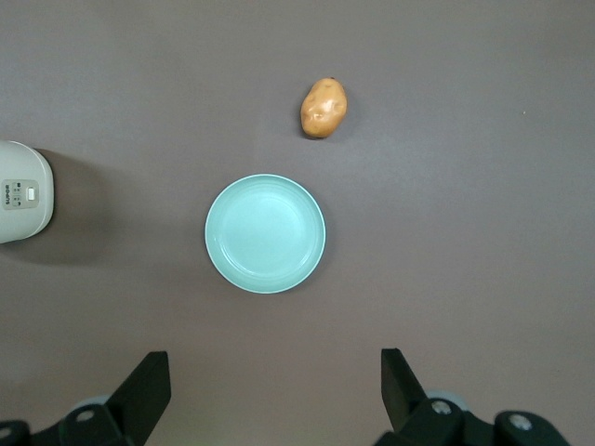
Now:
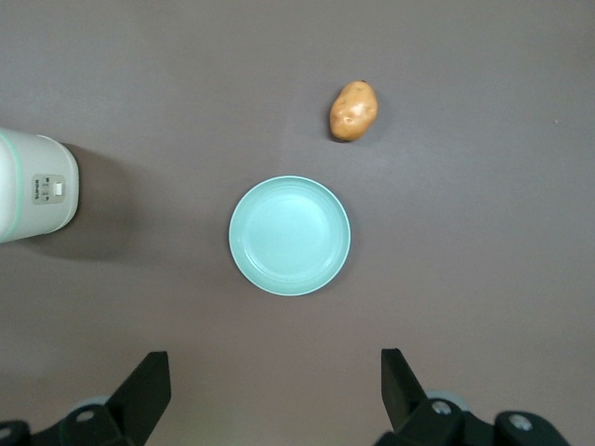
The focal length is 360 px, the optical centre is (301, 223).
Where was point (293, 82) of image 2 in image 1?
[264, 81]
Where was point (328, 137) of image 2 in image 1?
[300, 135]
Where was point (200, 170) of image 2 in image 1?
[174, 171]
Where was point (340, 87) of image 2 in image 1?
[310, 85]
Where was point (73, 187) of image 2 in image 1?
[48, 191]
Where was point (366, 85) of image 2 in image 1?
[335, 81]
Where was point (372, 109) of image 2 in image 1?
[341, 105]
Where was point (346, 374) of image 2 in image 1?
[327, 370]
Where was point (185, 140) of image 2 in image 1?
[159, 142]
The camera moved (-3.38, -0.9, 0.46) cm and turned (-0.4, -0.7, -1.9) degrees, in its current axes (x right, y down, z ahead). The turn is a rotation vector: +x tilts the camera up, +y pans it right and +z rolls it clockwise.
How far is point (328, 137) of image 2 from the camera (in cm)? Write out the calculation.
Match in image 1: (300, 135)
Lens distortion: small
With the camera's turn undone = (300, 135) rotated by (0.4, 0.7, 1.9) degrees = (307, 132)
Shift in x = 307 - 328 = -21 px
Pixels from centre = 307 - 301 = 6 px
Depth = (focal length · move right - pixels from centre · move ahead) / shift = (360 · (-3.38) - 6 · 0.46) / (-21) = (-1216.8 - 2.76) / (-21) = -1219.56 / (-21) = 58.1 cm
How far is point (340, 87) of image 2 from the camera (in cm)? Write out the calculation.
Match in image 1: (310, 85)
Lens distortion: small
With the camera's turn undone = (310, 85) rotated by (0.4, 0.7, 1.9) degrees = (319, 82)
Shift in x = 319 - 340 = -21 px
Pixels from centre = 319 - 301 = 18 px
Depth = (focal length · move right - pixels from centre · move ahead) / shift = (360 · (-3.38) - 18 · 0.46) / (-21) = (-1216.8 - 8.28) / (-21) = -1225.08 / (-21) = 58.3 cm
